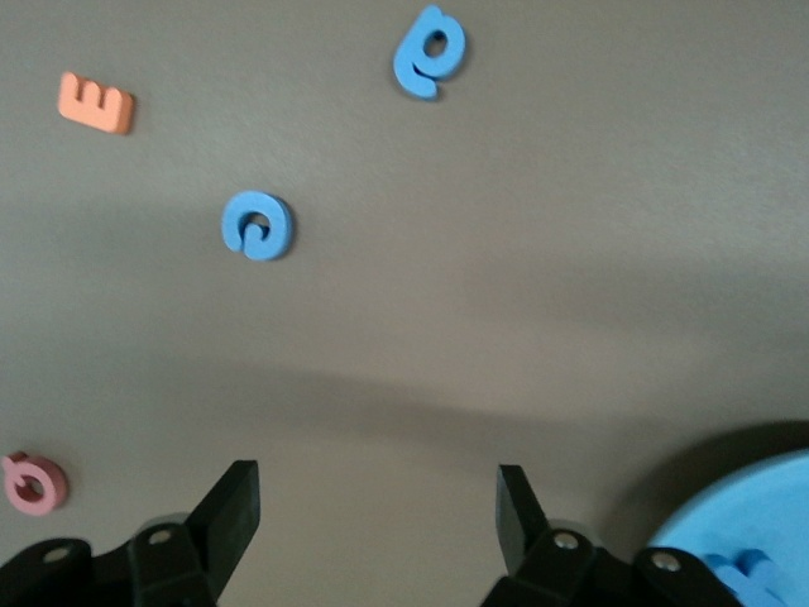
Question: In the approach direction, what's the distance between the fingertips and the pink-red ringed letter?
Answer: About 11.3 centimeters, forward only.

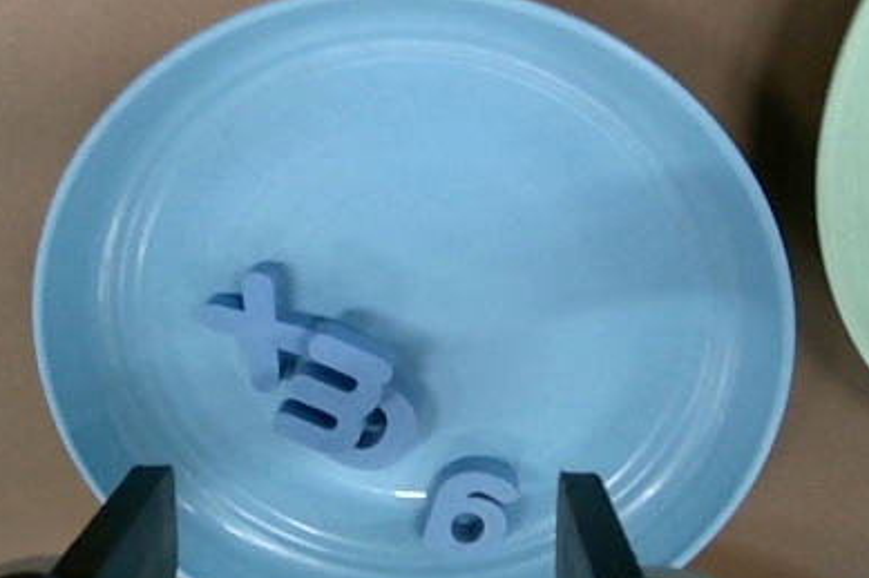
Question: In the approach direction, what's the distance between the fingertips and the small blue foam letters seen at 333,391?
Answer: About 7.4 centimeters, forward only.

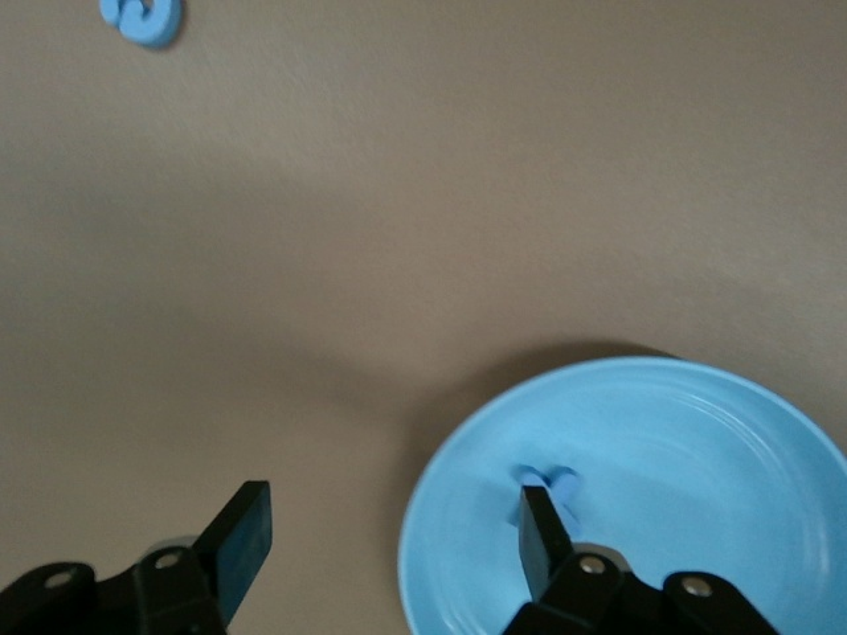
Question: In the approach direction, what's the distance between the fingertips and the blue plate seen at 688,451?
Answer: About 6.4 centimeters, forward only.

